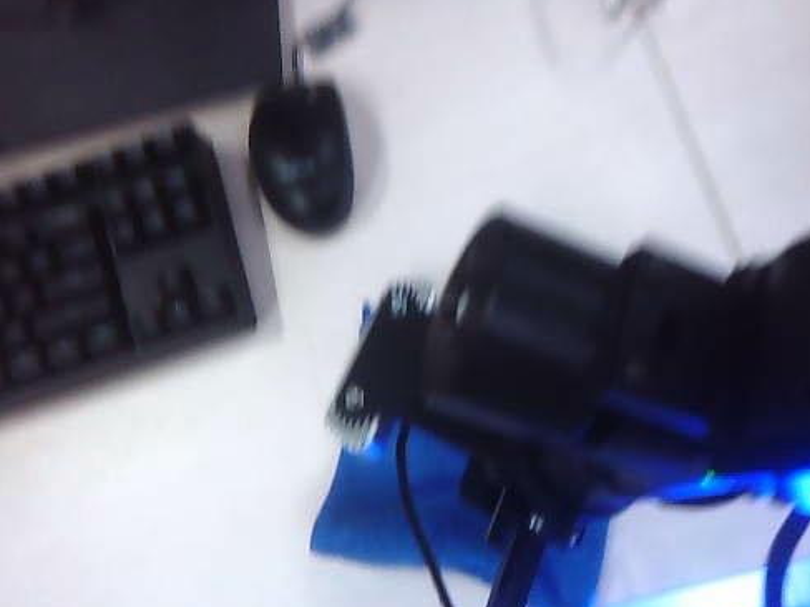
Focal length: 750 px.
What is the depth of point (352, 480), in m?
0.410
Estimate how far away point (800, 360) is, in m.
0.176
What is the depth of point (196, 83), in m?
0.506
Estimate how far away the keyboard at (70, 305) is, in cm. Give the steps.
Physical span ≈ 13.0 cm
Edges: (28, 180), (95, 379)
Apparent span = √((95 - 28)² + (379 - 180)²) = 210 px
Depth = focal length · physical span / apparent span = 750 · 13.0 / 210 = 46.4 cm
